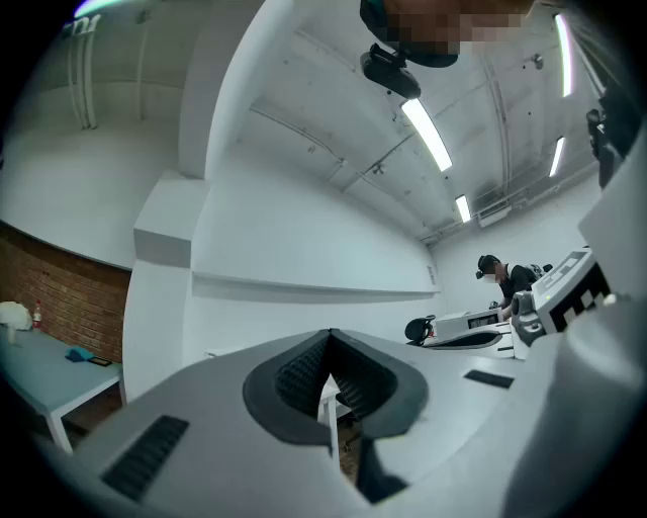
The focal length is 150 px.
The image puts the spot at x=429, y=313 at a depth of three hundred twelve centimetres.
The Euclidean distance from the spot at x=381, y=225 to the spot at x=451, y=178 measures one hundred seventy centimetres.
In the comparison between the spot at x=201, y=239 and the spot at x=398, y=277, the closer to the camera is the spot at x=201, y=239.
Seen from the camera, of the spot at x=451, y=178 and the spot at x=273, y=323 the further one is the spot at x=451, y=178.
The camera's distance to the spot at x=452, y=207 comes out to two hundred ninety-seven centimetres.
